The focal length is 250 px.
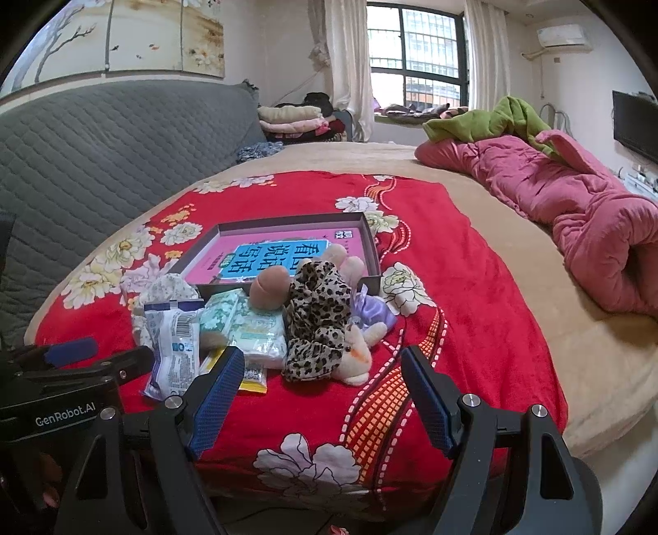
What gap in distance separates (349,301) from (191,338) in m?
0.150

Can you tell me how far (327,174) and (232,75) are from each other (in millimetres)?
1731

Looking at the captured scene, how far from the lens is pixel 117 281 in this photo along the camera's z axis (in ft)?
1.221

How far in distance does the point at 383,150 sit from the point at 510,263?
4.014 feet

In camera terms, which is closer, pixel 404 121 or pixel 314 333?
pixel 314 333

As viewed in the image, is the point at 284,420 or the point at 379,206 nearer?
the point at 284,420

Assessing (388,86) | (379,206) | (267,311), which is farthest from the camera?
(388,86)

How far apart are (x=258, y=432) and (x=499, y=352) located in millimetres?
252

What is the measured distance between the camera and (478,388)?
0.631 feet

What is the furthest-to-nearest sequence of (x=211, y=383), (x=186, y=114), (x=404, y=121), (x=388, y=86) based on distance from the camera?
(x=388, y=86)
(x=404, y=121)
(x=186, y=114)
(x=211, y=383)

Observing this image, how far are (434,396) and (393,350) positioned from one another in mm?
164

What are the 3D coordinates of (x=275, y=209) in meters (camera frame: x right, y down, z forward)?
(-0.116, -0.171, 0.575)

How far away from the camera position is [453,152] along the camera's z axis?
2.882 feet

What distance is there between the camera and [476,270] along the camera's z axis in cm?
34.0

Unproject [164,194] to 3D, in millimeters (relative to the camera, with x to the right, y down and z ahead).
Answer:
(-621, -338, 800)

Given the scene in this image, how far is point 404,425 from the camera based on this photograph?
173 millimetres

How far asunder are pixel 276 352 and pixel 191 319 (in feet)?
0.291

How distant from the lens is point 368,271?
1.097 feet

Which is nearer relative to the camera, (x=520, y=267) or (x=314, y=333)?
(x=314, y=333)

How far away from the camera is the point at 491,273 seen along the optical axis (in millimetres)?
332

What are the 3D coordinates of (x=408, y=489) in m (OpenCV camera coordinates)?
(0.073, 0.180, 0.157)

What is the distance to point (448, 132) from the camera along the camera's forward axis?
86.8 centimetres

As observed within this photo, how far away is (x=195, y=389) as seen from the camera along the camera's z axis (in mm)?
80
